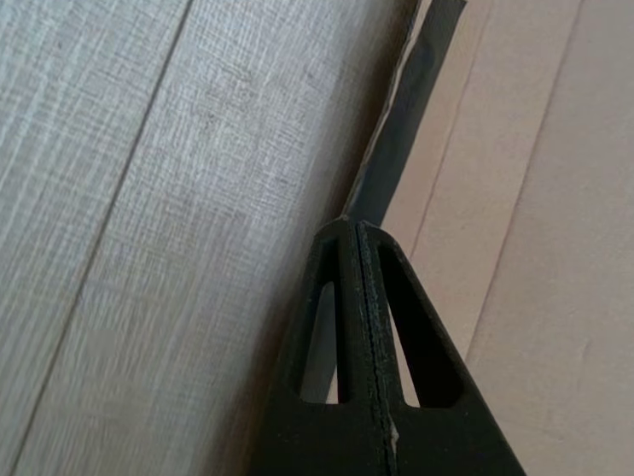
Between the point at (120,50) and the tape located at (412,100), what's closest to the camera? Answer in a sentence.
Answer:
For the point at (120,50) versus the tape located at (412,100), closer to the camera is the point at (120,50).
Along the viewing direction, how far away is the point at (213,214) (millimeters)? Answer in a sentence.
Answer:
Looking through the camera, the point at (213,214) is about 160 mm away.
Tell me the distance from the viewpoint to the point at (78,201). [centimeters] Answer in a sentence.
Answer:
Relative to the camera, the point at (78,201) sits at a depth of 14.1 cm.
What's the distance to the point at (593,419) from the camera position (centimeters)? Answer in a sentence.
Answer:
From the lens, the point at (593,419) is about 19.9 cm away.
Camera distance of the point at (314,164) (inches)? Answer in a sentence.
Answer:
In camera coordinates, the point at (314,164) has a depth of 6.9 in.
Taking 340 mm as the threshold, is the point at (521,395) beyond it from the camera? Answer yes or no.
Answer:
No
